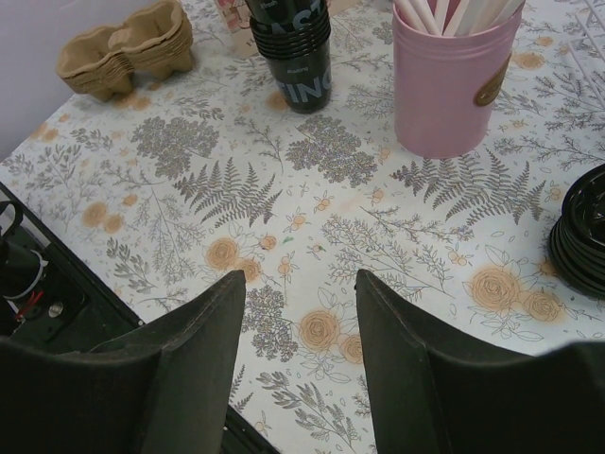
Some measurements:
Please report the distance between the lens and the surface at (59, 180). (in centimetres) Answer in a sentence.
The depth of the surface at (59, 180) is 56.5 centimetres.
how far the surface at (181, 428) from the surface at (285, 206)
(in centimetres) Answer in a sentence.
The distance from the surface at (181, 428) to the surface at (285, 206) is 37.4 centimetres.
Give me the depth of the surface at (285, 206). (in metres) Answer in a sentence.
Relative to the camera, the surface at (285, 206) sits at a depth of 0.444 metres.
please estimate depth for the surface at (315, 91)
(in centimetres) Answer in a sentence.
The surface at (315, 91) has a depth from the camera of 46.0 centimetres.
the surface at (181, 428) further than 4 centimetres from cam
Yes
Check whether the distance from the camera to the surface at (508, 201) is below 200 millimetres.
No
